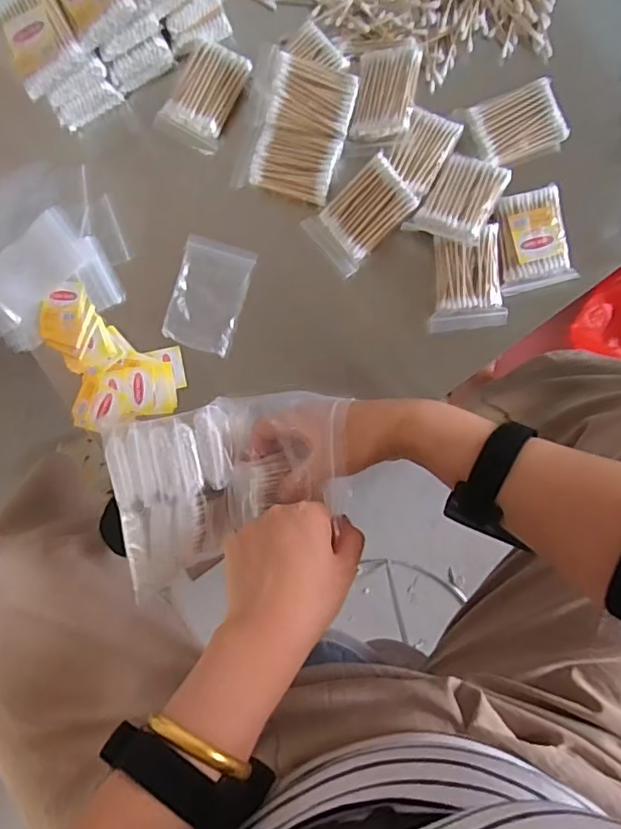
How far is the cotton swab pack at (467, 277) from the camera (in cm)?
49.7
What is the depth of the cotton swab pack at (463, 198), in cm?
48.5
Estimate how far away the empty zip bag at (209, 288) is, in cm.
52.4
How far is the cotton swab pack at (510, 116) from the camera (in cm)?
49.9
